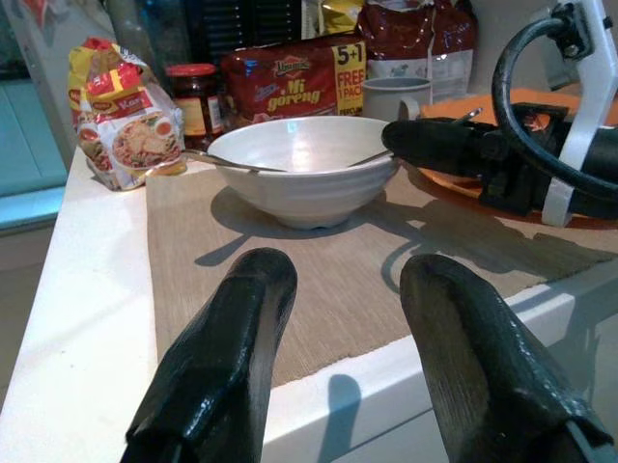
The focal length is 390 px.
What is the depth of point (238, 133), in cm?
35.7
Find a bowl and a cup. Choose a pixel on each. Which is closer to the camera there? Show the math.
Bowl: pixel (321, 190), depth ~ 26.2 cm
Cup: pixel (382, 101), depth ~ 44.6 cm
Depths: 26.2 < 44.6
Closer to the camera: bowl
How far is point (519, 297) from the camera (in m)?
0.231
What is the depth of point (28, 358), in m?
0.215
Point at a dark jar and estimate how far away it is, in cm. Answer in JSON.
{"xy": [194, 81], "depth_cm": 48.8}
